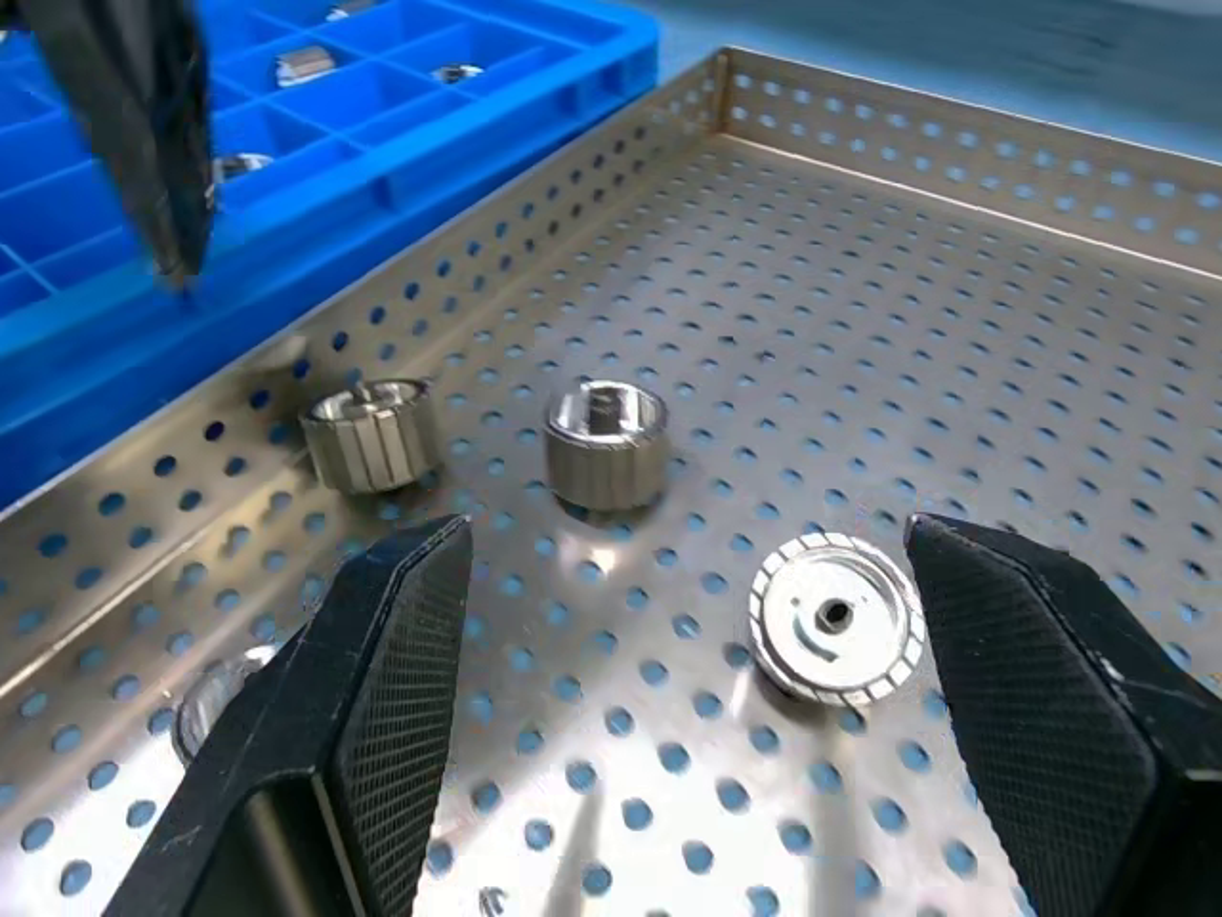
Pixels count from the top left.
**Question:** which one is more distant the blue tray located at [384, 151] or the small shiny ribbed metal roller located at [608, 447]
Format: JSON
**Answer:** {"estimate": "blue tray"}

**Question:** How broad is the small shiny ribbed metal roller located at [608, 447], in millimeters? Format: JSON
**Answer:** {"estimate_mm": 35}

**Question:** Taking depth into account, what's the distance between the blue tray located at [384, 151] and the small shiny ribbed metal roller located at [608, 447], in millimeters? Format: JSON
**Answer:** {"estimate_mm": 125}

